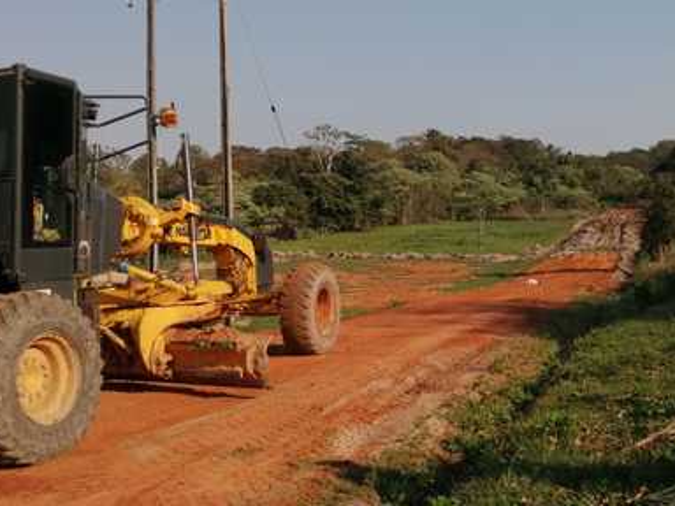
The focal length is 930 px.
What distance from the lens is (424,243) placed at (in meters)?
45.7

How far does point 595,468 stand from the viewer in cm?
613

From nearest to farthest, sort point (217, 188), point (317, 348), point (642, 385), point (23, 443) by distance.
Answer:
point (23, 443) → point (642, 385) → point (317, 348) → point (217, 188)

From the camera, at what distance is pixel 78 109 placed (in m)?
7.84

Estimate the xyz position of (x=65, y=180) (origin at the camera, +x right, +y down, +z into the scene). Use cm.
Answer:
(-223, -60, 787)

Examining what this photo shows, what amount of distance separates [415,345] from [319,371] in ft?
8.30

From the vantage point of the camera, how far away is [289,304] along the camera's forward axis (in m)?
12.2

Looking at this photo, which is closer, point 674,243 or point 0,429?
point 0,429

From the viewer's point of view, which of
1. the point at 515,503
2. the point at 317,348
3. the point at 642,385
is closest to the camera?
the point at 515,503

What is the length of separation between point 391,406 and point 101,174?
363 cm

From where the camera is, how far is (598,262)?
3238 cm

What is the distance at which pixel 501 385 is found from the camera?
34.3 feet

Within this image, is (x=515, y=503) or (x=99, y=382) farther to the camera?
(x=99, y=382)

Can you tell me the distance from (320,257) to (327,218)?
1437 cm

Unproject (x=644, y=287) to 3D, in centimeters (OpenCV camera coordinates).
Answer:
(618, 69, 1847)

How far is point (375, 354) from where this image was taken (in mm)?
12487

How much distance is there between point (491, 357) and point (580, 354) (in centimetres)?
127

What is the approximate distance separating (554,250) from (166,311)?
3184 centimetres

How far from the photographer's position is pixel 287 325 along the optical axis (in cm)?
1220

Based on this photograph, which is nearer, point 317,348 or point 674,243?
point 317,348

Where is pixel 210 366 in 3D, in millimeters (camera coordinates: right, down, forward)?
(-1266, 1131, 9431)

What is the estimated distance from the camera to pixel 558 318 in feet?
55.6

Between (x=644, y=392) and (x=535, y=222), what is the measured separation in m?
53.6
